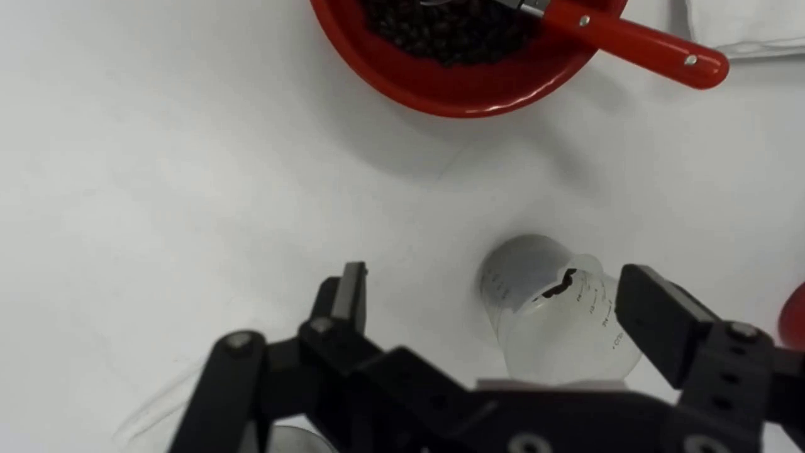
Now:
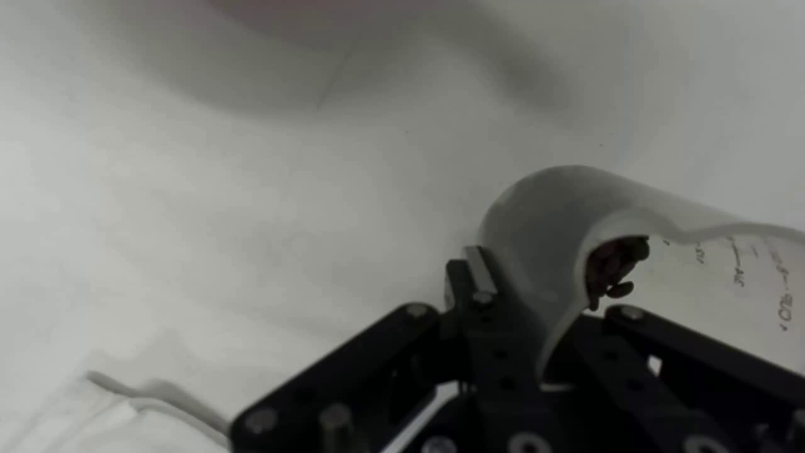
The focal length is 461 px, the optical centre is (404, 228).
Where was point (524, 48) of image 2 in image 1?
[579, 156]
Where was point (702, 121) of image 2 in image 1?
[691, 216]
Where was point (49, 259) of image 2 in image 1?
[247, 253]
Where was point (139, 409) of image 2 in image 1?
hidden
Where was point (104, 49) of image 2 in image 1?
[322, 128]
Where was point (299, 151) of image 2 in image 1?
[424, 203]
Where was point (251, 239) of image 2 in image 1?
[379, 256]
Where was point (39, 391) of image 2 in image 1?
[211, 344]
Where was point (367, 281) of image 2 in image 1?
[449, 296]
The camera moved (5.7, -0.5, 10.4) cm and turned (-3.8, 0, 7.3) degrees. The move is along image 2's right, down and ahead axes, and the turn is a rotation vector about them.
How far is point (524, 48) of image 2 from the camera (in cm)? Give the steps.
Same point in image 1: (579, 156)
Lens distortion: small
Without the rotation = (579, 156) rotated by (3.8, 0, -7.3) degrees = (569, 102)
Shift in y = 102 − 48 = 54 px
Pixels from centre = 102 − 228 = -126 px
Depth = (focal length × move down − pixels from centre × move ahead) / shift = (461 × (-0.5) − (-126) × 10.4) / 54 = (-230.5 − (-1310.4)) / 54 = 1079.9 / 54 = 20.0 cm
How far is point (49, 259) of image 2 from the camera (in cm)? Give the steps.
Same point in image 1: (247, 253)
Lens distortion: small
Without the rotation = (247, 253) rotated by (3.8, 0, -7.3) degrees = (250, 242)
Shift in x = 250 − 49 = 201 px
Pixels from centre = 250 − 404 = -154 px
Depth = (focal length × move right − pixels from centre × move ahead) / shift = (461 × 5.7 − (-154) × 10.4) / 201 = (2627.7 − (-1601.6)) / 201 = 4229.3 / 201 = 21.0 cm
